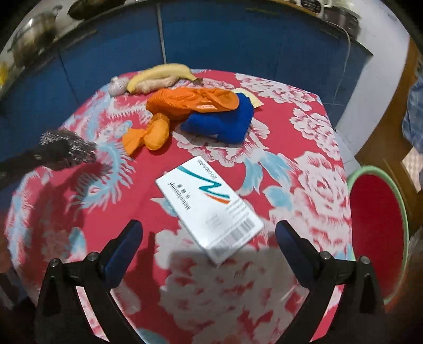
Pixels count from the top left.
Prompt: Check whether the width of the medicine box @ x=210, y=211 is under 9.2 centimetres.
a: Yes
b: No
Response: a

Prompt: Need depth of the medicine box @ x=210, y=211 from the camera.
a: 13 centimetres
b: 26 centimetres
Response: a

